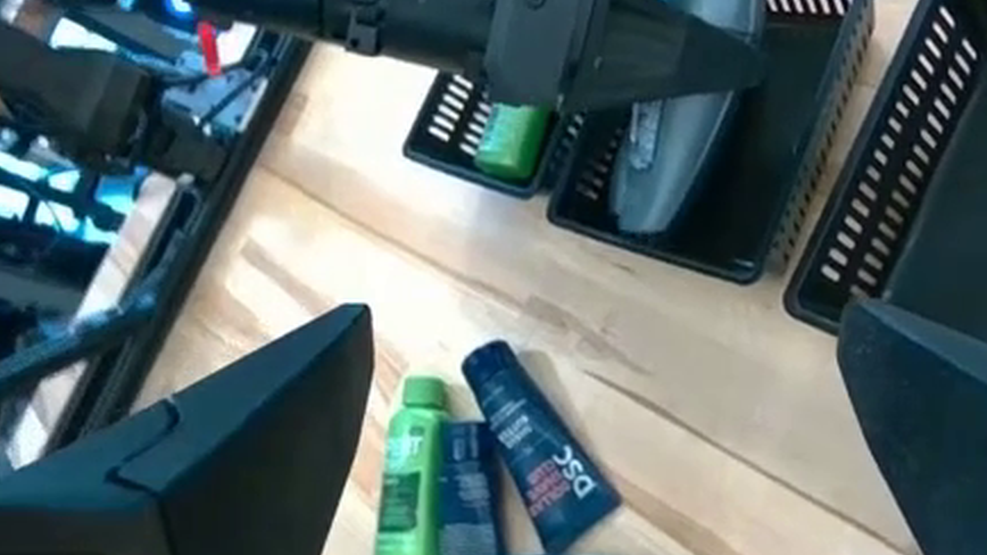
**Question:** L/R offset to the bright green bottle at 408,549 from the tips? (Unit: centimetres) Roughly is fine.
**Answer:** 8 cm to the left.

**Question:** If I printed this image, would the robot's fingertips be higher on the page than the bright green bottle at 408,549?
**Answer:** Yes.

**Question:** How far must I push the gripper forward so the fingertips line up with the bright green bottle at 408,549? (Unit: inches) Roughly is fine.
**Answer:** 8 in.

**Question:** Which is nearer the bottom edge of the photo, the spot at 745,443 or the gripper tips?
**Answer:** The spot at 745,443.

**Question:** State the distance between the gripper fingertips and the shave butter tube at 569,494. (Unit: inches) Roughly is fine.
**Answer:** 10 in.

